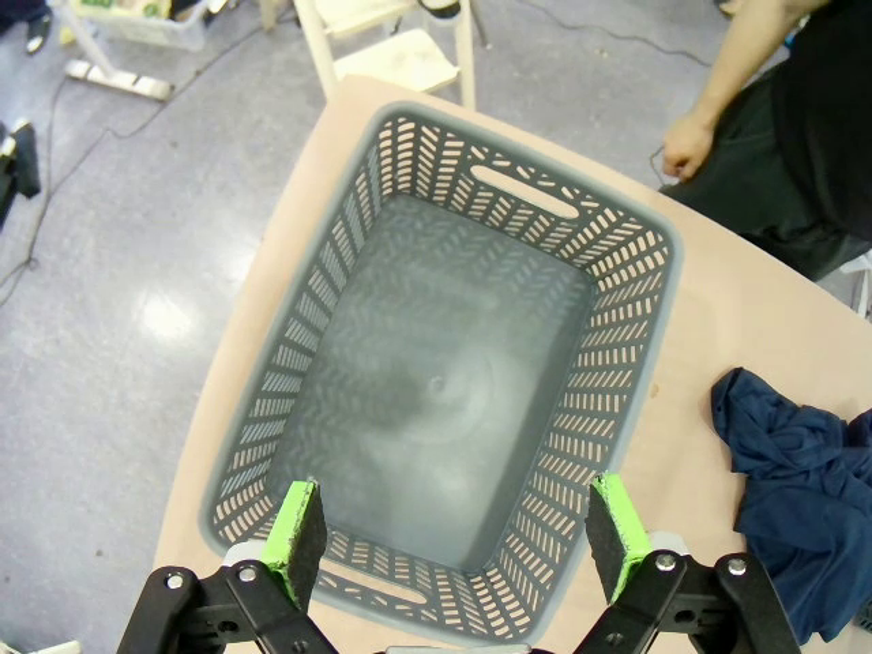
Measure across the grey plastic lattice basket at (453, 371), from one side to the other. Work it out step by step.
Actual span ≈ 22.5 cm
Edge pixels: (277, 313), (620, 455)
Apparent span = √((620 − 277)² + (455 − 313)²) = 371 px
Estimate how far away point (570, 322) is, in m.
0.42
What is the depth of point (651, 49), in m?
1.49
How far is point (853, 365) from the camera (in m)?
0.45
